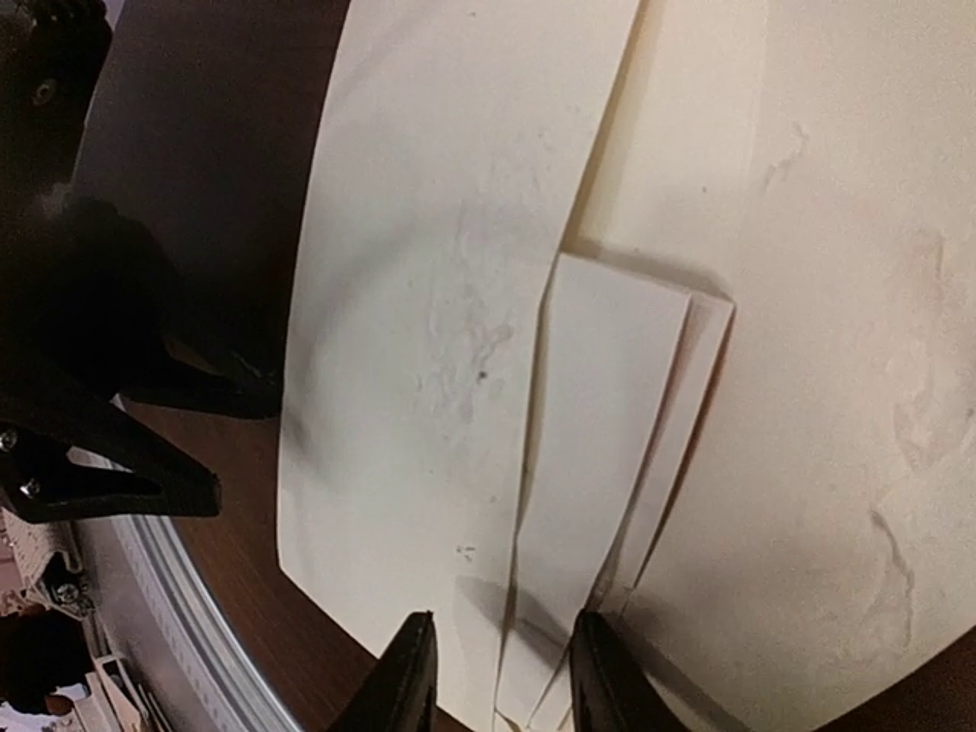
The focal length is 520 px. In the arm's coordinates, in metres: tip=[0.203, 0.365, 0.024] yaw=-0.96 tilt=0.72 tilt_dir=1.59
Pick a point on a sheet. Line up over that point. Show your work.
Sheet: pixel (465, 105)
Spot straight below the gripper: (531, 619)
Gap right in the picture ≈ -0.013 m
Gap up in the picture ≈ 0.109 m
Picture right, in the arm's axes = (cos(yaw), sin(yaw)) = (cos(-0.96), sin(-0.96)) = (0.574, -0.819)
Picture up, in the arm's axes = (-sin(yaw), cos(yaw)) = (0.819, 0.574)
Move = gap right * picture right + gap up * picture up = -0.013 * (0.574, -0.819) + 0.109 * (0.819, 0.574) = (0.082, 0.073) m
Target = tip + move = (0.203, 0.365) + (0.082, 0.073) = (0.285, 0.438) m
Length of the move = sqrt(0.082^2 + 0.073^2) = 0.110 m
Already lined up (within 0.02 m)? 0.110 >= 0.02, so no
